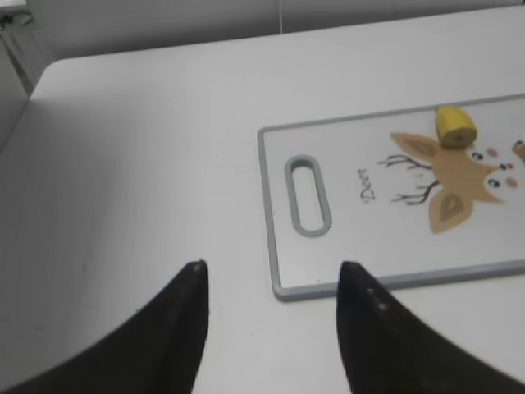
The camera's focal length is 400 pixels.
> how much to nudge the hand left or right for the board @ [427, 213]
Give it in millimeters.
right 159
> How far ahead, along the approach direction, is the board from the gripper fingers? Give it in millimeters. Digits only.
267
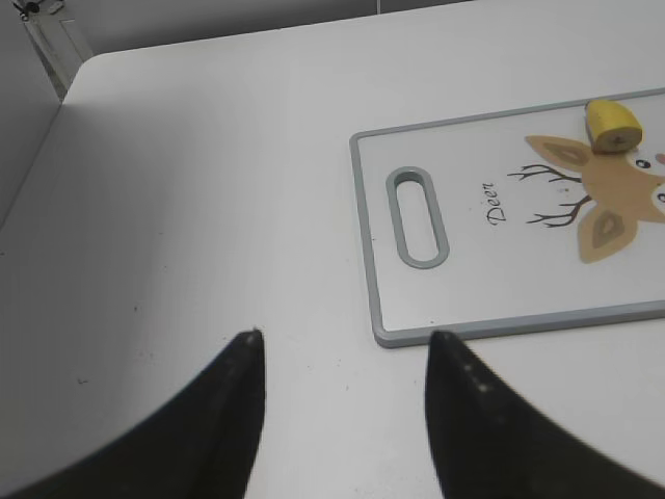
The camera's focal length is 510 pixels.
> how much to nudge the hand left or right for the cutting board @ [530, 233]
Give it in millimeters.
right 148
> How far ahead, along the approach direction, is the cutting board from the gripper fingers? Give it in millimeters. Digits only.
272
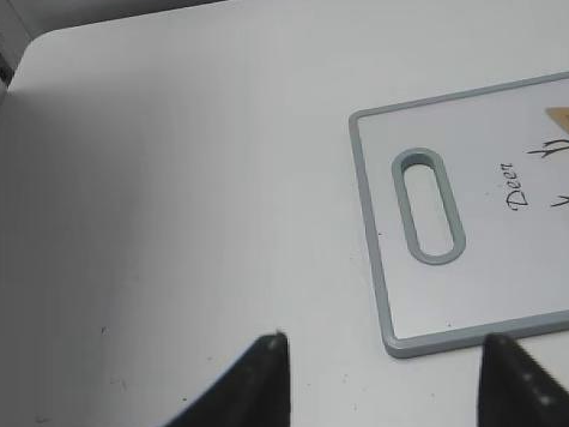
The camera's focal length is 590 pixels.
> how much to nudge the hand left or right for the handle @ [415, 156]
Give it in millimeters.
right 30
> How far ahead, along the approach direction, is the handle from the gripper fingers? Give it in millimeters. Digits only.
345
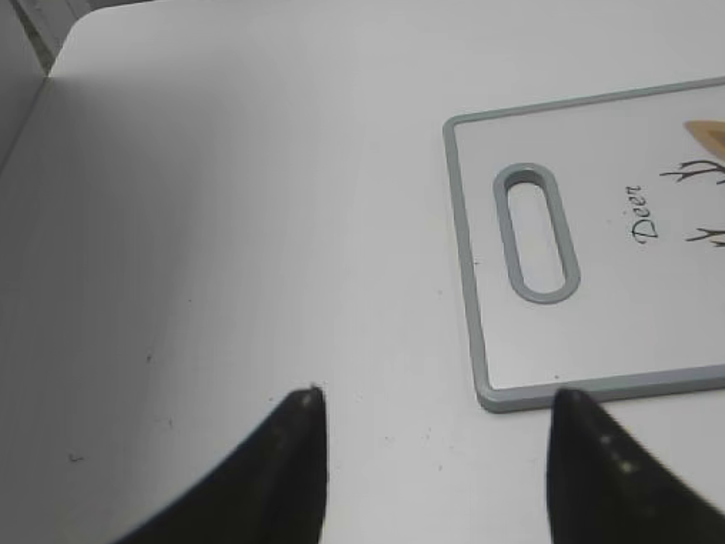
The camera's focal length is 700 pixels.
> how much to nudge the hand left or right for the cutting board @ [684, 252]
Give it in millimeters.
right 145
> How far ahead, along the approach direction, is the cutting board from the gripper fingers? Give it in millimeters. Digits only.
274
